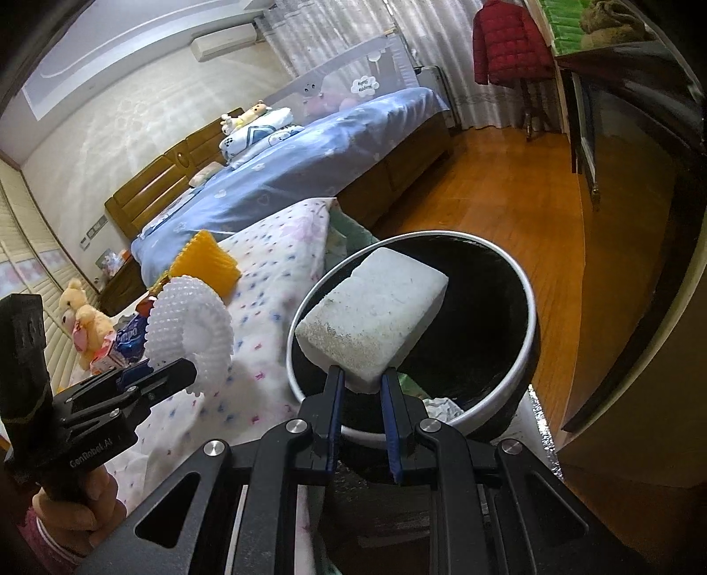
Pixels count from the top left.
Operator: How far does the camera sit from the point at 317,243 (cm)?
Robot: It's roughly 32.8 cm from the lens.
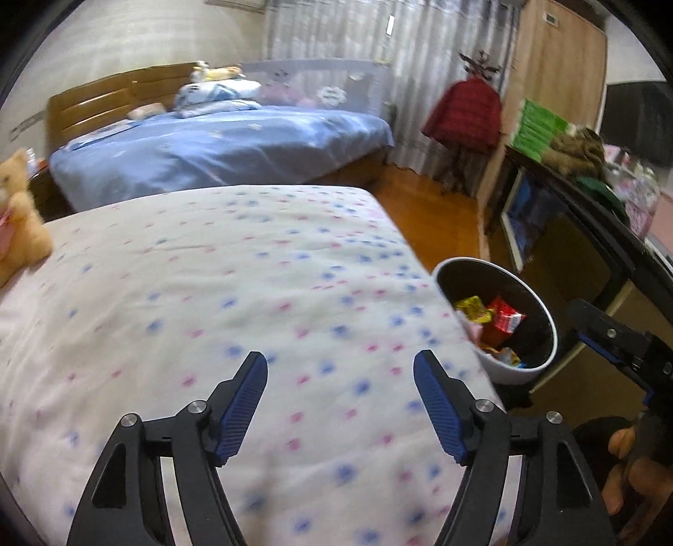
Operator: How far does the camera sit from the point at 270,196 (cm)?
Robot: It's roughly 35.0 cm from the lens.
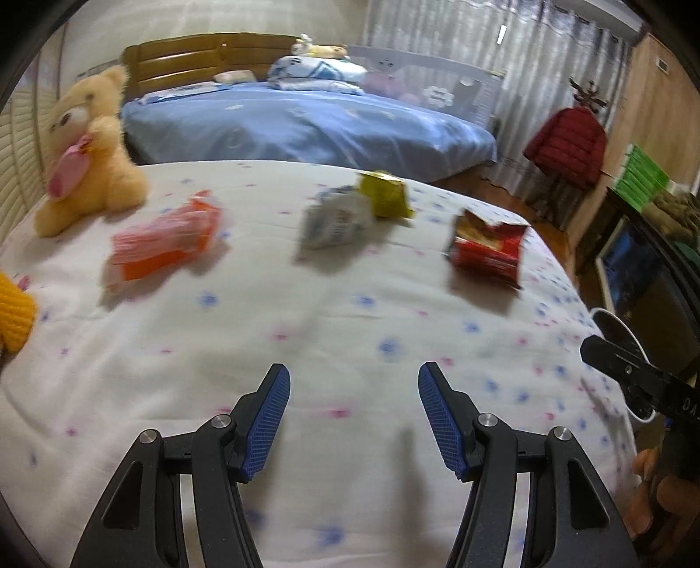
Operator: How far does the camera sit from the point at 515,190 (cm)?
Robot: It's roughly 200.0 cm from the lens.
